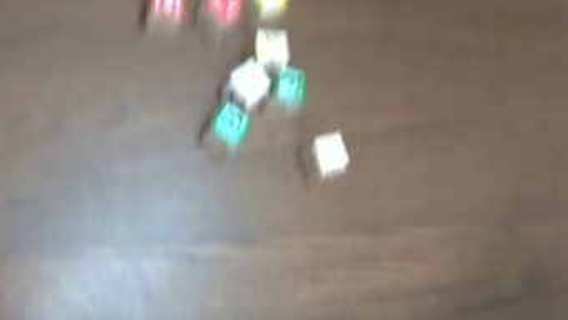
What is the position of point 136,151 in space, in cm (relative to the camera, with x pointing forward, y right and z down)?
(46.1, -12.8, -0.7)

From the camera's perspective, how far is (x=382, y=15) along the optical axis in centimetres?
63.0

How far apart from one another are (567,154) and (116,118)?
1.734 feet

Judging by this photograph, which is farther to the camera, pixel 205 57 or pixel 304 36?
pixel 304 36

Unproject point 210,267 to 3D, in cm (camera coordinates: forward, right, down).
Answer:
(46.1, -6.4, 9.2)

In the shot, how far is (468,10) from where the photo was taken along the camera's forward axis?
69.1 centimetres

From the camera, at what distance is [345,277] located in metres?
0.517

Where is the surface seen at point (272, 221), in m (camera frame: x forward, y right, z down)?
(0.500, -0.012, 0.057)

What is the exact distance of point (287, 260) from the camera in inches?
19.50

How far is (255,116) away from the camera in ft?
1.716

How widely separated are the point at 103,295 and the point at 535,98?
550mm

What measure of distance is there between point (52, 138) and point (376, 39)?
35.8 cm

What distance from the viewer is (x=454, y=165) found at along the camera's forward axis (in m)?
0.615

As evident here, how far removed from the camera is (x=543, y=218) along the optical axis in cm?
64.9

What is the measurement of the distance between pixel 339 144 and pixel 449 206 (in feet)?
0.509

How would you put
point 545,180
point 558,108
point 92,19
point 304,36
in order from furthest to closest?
point 558,108 > point 545,180 > point 304,36 > point 92,19

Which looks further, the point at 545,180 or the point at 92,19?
the point at 545,180

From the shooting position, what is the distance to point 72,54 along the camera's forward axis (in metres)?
0.460

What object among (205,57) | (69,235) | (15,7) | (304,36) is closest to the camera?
(69,235)

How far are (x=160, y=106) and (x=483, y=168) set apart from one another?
36.2cm

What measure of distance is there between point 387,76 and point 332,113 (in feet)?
0.283

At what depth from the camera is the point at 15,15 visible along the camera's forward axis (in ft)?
1.468
